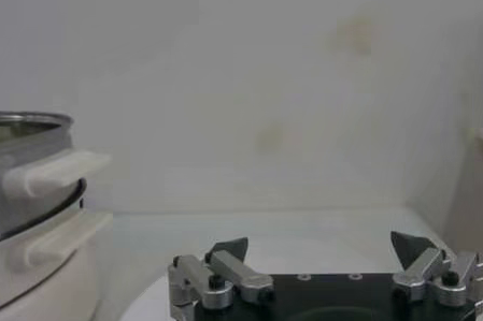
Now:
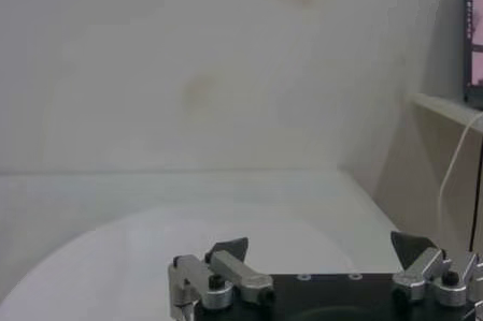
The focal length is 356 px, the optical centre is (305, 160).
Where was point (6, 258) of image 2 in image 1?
[118, 286]
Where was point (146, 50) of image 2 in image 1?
[226, 106]
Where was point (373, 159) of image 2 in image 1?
[440, 196]
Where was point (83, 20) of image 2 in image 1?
[177, 85]
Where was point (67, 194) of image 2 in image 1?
[161, 232]
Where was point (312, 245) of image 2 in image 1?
hidden
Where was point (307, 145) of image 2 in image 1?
[372, 184]
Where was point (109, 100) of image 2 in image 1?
[195, 150]
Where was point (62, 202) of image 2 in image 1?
[158, 239]
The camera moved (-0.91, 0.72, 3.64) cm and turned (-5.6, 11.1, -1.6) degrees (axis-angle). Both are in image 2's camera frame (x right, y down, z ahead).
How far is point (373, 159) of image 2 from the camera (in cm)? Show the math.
Same point in image 1: (440, 196)
Lens distortion: small
Without the rotation = (440, 196) rotated by (5.6, -11.1, 1.6) degrees = (365, 163)
Disparity in x = 365 - 373 = -8 px, too small to triangulate
Depth by eye ~ 72.2 cm
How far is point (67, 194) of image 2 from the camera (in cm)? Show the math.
Same point in image 1: (161, 232)
Lens distortion: small
Without the rotation = (161, 232) rotated by (5.6, -11.1, 1.6) degrees = (74, 197)
Disparity in x = 74 - 67 = 7 px, too small to triangulate
Depth by eye ~ 51.2 cm
